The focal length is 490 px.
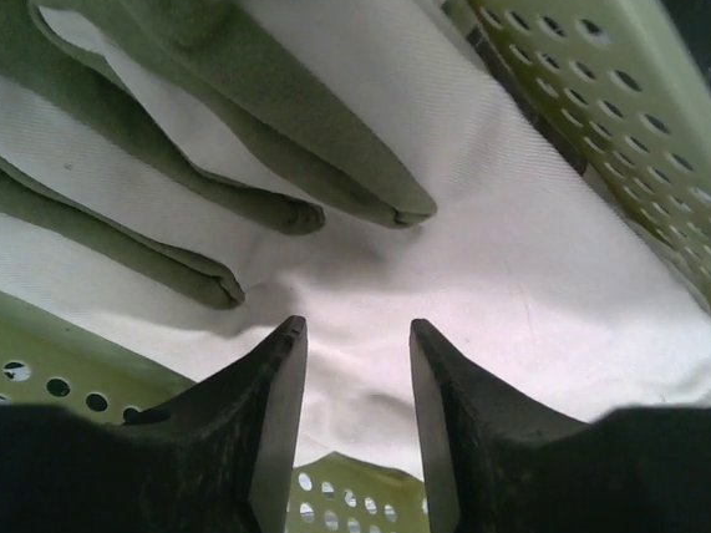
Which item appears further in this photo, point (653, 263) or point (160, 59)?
point (653, 263)

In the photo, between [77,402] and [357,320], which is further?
[77,402]

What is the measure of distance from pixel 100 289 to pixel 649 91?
13.9 centimetres

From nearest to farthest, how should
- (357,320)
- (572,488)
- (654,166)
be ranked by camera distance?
(572,488)
(654,166)
(357,320)

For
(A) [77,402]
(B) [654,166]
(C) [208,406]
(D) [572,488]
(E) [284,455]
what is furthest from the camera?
(A) [77,402]

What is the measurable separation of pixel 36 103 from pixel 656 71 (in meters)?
0.13

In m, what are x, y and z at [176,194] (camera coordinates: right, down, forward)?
(-0.043, -0.017, 0.118)

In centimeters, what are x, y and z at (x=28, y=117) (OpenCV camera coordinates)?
(-7.0, -3.2, 10.3)

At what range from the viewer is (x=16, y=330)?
0.574 feet

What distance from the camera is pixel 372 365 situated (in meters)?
0.17

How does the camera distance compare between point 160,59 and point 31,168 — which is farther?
point 31,168

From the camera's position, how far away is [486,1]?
0.11m

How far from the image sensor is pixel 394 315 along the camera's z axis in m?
0.16

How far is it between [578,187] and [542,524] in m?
0.09

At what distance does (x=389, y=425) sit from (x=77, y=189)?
0.13 m

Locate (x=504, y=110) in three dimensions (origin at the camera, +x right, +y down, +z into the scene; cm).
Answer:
(3.1, -3.2, 9.9)

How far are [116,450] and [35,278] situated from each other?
0.10 meters

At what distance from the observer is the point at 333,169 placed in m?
0.10

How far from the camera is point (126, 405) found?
19.6 centimetres

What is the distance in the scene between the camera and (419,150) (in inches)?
3.91

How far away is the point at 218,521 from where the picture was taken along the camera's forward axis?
64 mm

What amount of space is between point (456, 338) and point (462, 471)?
10.2 cm

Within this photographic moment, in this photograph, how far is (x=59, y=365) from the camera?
18.4 centimetres
